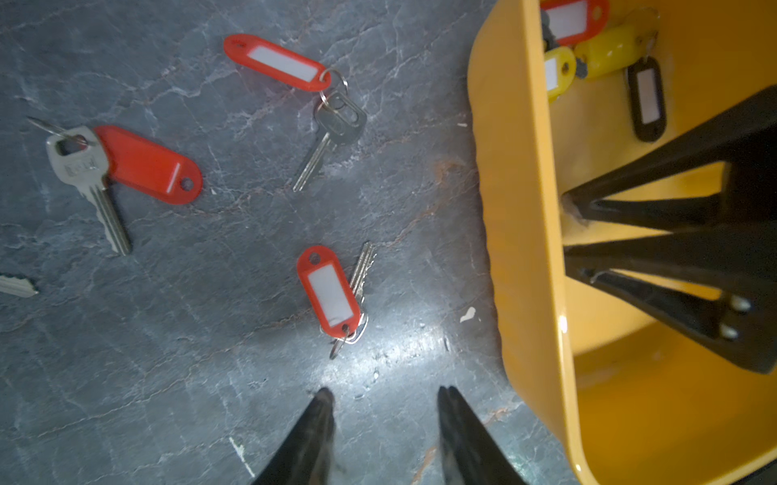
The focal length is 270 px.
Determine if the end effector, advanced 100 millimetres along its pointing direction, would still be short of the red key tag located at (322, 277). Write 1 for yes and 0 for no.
0
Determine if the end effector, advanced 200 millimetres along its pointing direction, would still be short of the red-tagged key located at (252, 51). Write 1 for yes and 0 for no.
0
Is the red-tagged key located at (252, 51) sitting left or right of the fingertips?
left
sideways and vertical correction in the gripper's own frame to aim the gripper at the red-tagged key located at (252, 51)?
left: 6.2 centimetres and up: 10.6 centimetres
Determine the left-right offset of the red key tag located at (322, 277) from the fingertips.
left: 3.4 centimetres
